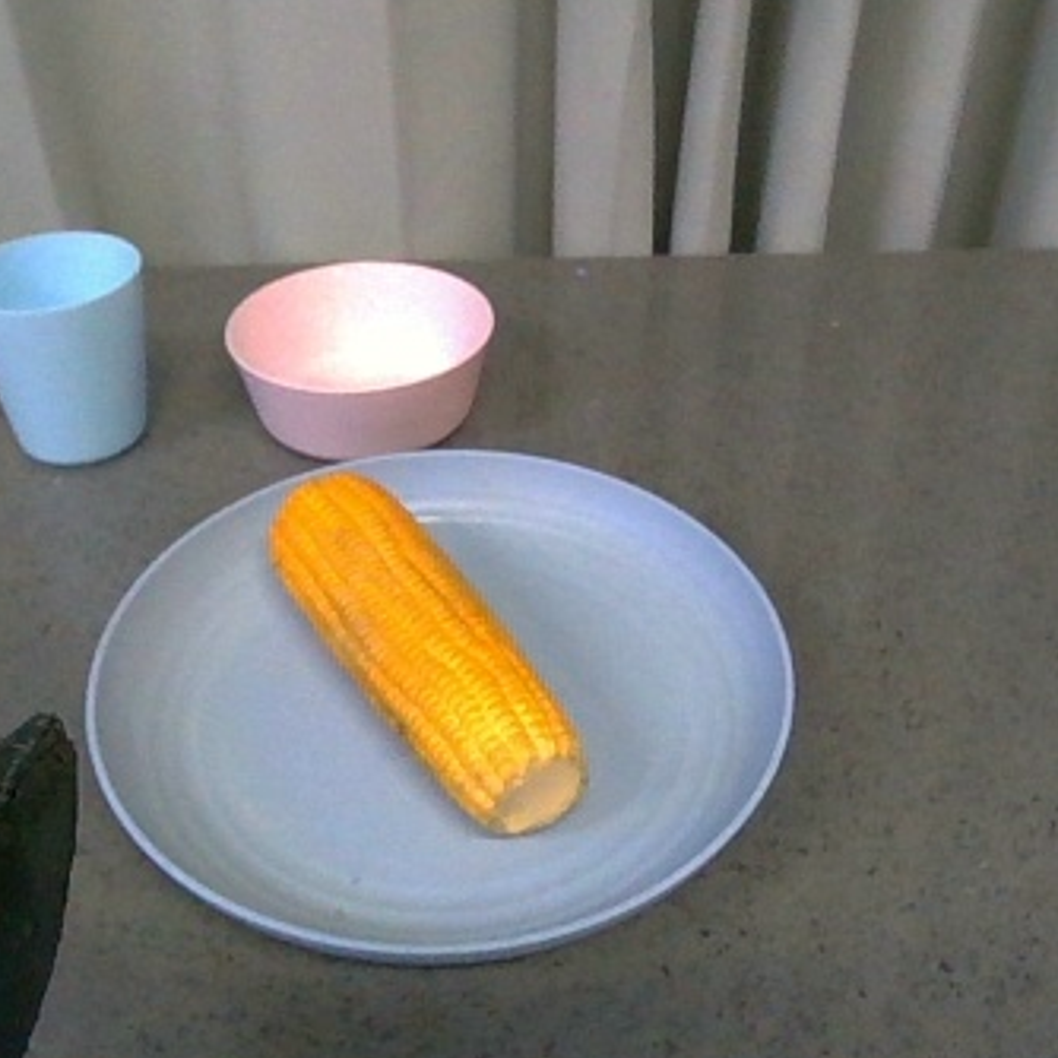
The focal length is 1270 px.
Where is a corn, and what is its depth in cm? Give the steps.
Pixel: (365, 571)
Edge pixels: (369, 699), (485, 606)
Size in the image = √((485 - 369)² + (699 - 606)²) = 149 px
Physical size ≈ 4.6 cm
Distance from the camera = focal length × physical size / size in the image = 1270 × 4.6 / 149 = 39.2 cm
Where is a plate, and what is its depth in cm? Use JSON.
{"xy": [251, 771], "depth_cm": 39.6}
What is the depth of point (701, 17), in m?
0.651
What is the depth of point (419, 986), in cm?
33.8
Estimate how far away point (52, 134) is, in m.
0.689
